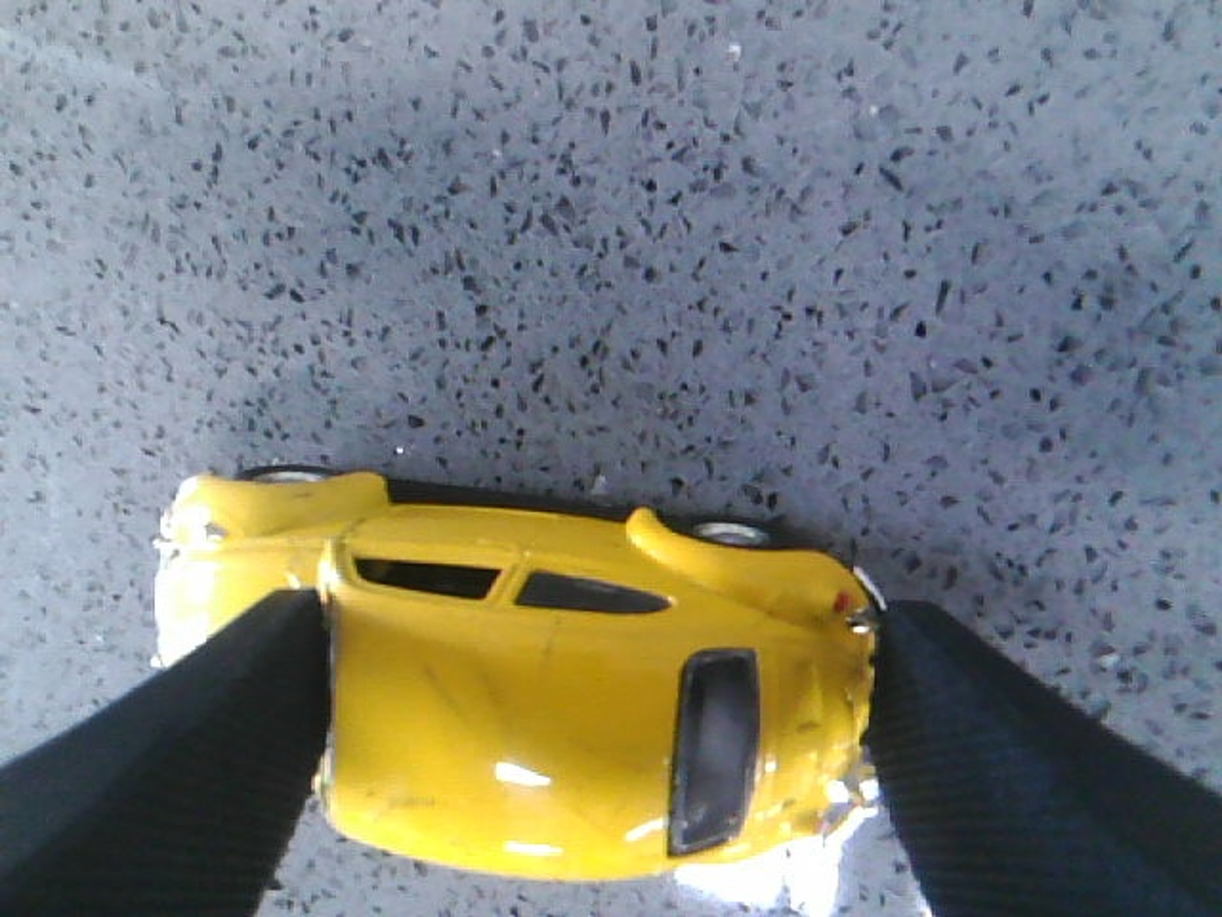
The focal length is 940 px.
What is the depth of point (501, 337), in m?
0.147
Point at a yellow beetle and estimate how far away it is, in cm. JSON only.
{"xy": [596, 692], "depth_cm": 10.6}
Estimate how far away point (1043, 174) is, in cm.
12.7
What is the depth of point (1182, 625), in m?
0.131
